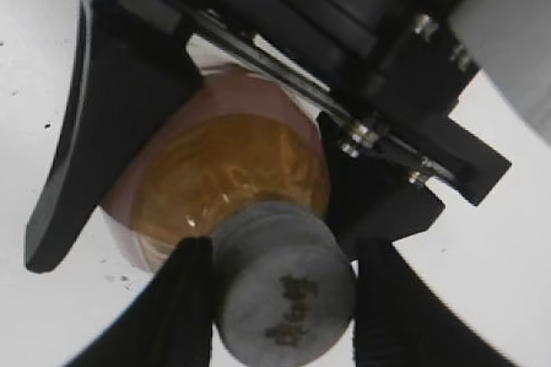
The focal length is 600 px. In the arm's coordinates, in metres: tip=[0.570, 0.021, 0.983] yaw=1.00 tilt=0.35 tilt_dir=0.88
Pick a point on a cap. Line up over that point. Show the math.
Cap: pixel (284, 302)
Going straight down, the gripper lands at: (286, 289)
Error right in the picture ≈ -0.004 m
Error up in the picture ≈ 0.007 m, ignoring height (the point only appears below the landing spot because of the viewpoint)
Picture right, in the arm's axes = (cos(yaw), sin(yaw)) = (cos(1.00), sin(1.00)) = (0.540, 0.841)
Picture up, in the arm's axes = (-sin(yaw), cos(yaw)) = (-0.841, 0.540)
Move = error right * picture right + error up * picture up = -0.004 * (0.540, 0.841) + 0.007 * (-0.841, 0.540) = (-0.008, 0.000) m
Target = tip + move = (0.570, 0.021) + (-0.008, 0.000) = (0.562, 0.021) m
Distance to move = sqrt((-0.008)^2 + 0.000^2) = 0.008 m
Lined up before moving (within 0.02 m)? 0.008 < 0.02, so yes
